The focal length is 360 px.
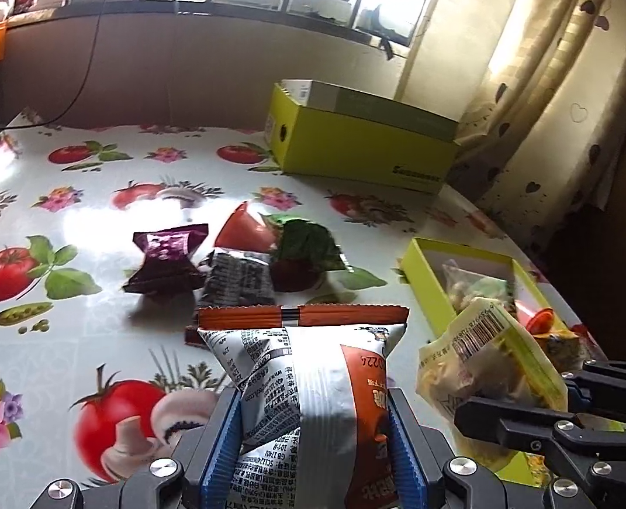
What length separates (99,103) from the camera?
55.3 cm

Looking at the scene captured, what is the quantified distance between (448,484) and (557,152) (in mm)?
1014

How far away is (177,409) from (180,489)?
128mm

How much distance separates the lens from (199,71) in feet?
1.95

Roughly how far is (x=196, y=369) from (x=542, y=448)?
0.19m

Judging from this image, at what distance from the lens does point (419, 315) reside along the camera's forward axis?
1.004 feet

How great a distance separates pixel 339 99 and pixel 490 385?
1.290 ft

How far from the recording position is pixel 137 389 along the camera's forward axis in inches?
7.20

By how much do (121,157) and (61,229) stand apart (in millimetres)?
176

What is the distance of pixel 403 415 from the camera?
0.10 meters

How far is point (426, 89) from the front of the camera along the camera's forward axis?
625 millimetres

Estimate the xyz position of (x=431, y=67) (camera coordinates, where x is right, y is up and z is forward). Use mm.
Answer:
(224, 366, 600)

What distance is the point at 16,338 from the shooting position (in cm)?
17.9

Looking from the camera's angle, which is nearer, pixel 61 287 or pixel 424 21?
pixel 61 287

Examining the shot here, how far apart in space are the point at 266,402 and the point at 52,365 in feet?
0.56

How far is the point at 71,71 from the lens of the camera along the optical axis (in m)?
0.50

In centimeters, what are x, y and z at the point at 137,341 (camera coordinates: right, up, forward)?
(-11.5, -5.4, 21.0)

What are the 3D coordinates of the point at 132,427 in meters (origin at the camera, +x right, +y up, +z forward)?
(-0.101, -0.092, 0.163)

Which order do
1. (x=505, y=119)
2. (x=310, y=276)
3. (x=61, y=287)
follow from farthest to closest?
(x=505, y=119) → (x=310, y=276) → (x=61, y=287)

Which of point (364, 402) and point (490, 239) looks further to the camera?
point (490, 239)

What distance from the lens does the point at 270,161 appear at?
50.3 centimetres

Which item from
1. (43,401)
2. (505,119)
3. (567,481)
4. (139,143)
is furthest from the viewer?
(505,119)

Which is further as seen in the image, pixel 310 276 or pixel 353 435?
pixel 310 276
